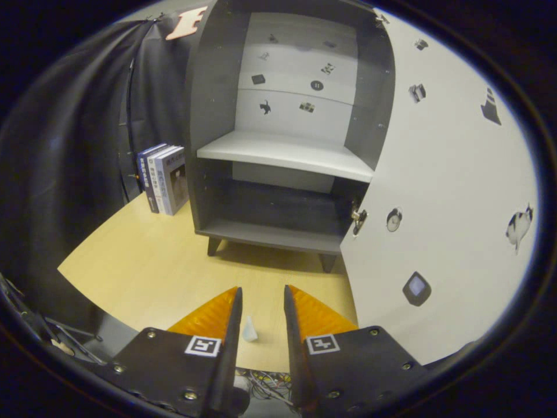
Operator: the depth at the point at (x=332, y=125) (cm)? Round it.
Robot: 52 centimeters
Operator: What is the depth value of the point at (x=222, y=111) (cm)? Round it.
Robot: 40 centimeters
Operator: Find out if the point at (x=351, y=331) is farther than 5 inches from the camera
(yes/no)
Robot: no
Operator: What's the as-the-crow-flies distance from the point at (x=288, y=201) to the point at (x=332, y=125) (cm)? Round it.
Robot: 31 centimeters
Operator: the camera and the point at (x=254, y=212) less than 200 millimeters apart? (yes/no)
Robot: no
